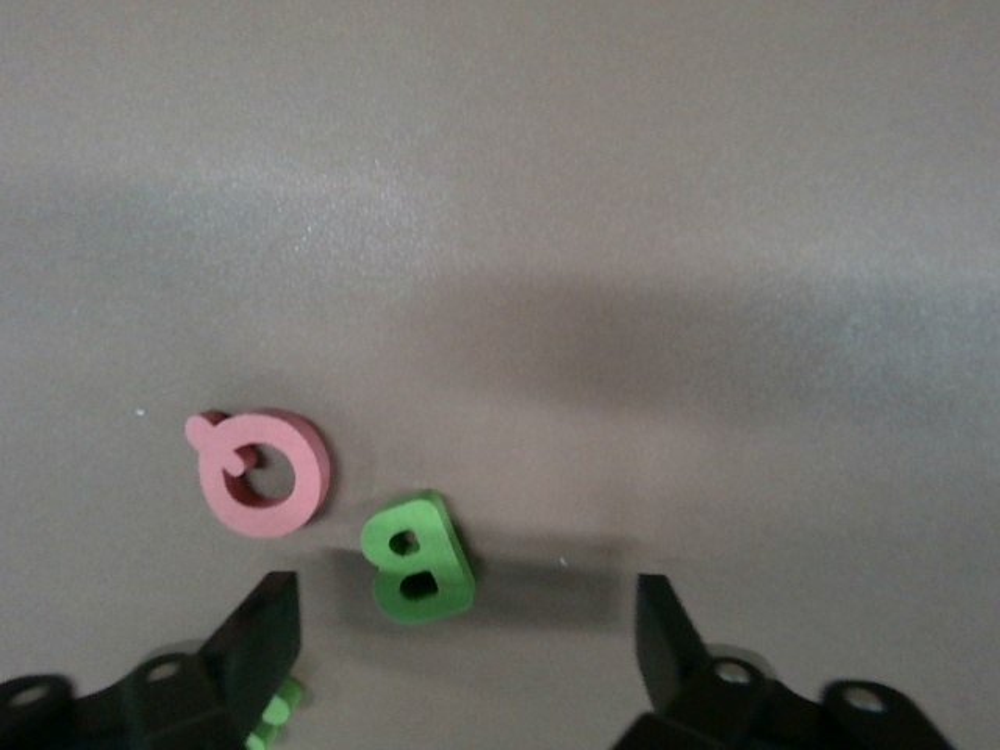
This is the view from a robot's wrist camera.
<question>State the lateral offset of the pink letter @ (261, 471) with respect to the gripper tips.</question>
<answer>From here, 5.4 cm to the left.</answer>
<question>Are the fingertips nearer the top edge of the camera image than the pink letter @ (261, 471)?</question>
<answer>No.</answer>
